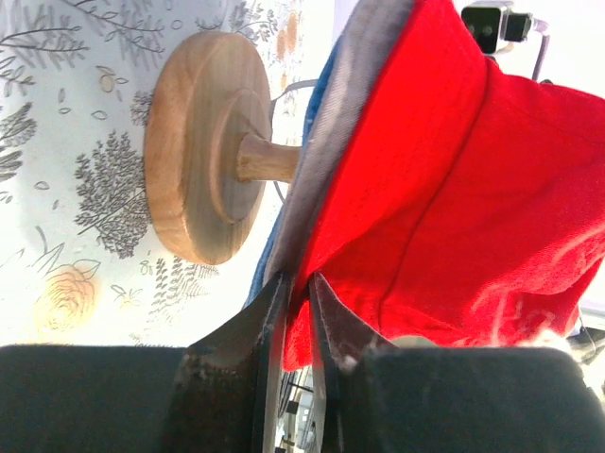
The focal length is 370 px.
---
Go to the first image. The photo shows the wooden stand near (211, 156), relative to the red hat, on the left.
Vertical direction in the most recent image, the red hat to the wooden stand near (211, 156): up.
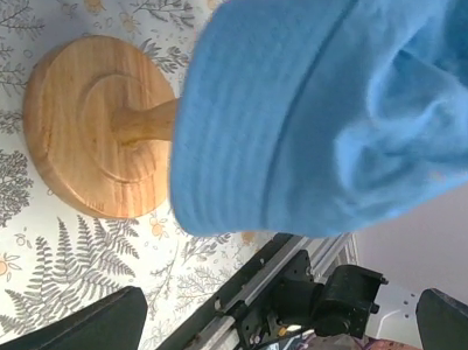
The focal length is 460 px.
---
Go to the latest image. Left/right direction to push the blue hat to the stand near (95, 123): left.
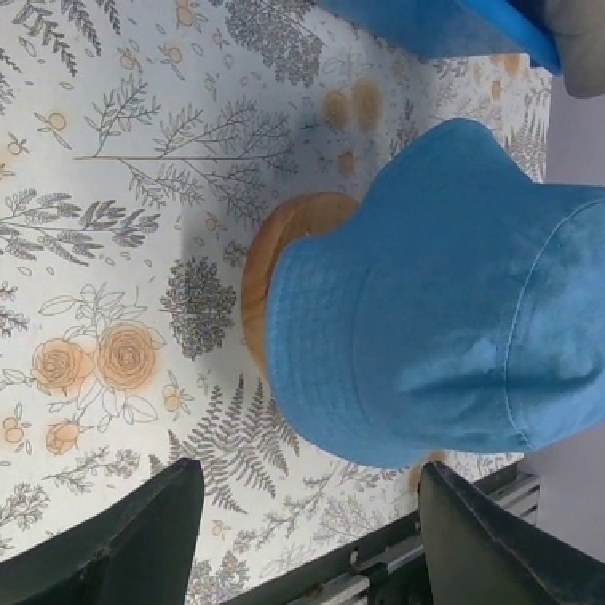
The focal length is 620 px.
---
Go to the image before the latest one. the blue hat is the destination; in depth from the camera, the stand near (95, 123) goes closer
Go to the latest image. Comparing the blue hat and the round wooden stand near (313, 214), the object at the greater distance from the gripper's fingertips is the round wooden stand.
